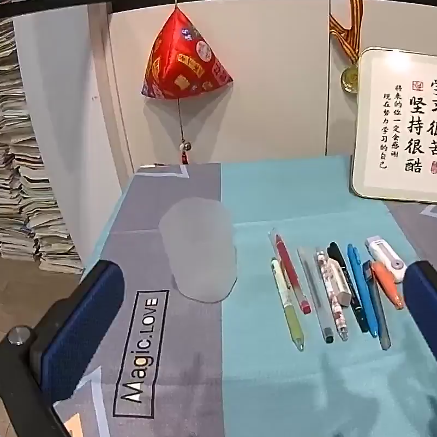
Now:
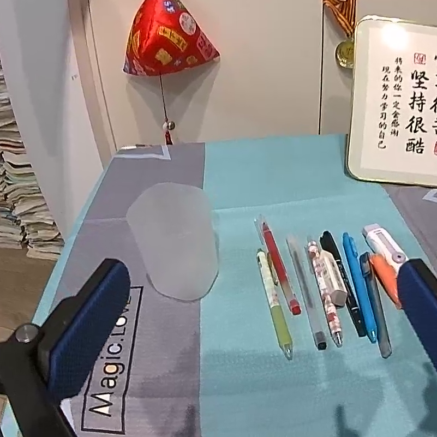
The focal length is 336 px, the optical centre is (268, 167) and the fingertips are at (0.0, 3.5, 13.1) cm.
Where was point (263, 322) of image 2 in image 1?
[278, 320]
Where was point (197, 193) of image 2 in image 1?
[220, 208]
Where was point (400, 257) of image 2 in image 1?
[398, 264]
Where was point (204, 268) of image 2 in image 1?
[224, 274]
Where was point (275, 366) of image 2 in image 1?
[288, 357]
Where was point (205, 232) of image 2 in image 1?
[226, 242]
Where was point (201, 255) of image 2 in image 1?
[222, 262]
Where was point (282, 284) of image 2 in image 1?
[294, 288]
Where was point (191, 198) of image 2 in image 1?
[214, 212]
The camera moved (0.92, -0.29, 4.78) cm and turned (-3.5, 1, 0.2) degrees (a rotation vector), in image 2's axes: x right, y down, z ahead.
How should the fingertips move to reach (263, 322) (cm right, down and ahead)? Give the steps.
In image 1: (278, 320)
Lens distortion: noticeable, but triangulation still works here
Corrected for the turn = (278, 320) rotated by (3.5, -1, -0.2) degrees = (272, 296)
Parallax in y = 296 - 322 = -26 px
Pixels from centre = 296 - 167 = 129 px
Depth = (focal length × move down - pixels from centre × move ahead) / parallax = (336 × (-0.29) - 129 × 4.78) / (-26) = (-97.44 - 616.62) / (-26) = -714.06 / (-26) = 27.5 cm
Right of the camera ≈ -0.4 cm
Down from the camera ≈ 13.7 cm
Offset = (right, down, depth) - fingertips = (-0.4, 13.7, 27.5) - (0.0, 3.5, 13.1) = (-0.4, 10.2, 14.4) cm
Between the fingers? no
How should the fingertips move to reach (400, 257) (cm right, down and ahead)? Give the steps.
In image 1: (398, 264)
Lens distortion: too large to triangulate
Estimated depth ≈ 32.7 cm
Right of the camera ≈ 14.0 cm
Down from the camera ≈ 9.5 cm
Offset = (right, down, depth) - fingertips = (14.0, 9.5, 32.7) - (0.0, 3.5, 13.1) = (14.0, 6.0, 19.6) cm
Between the fingers? no
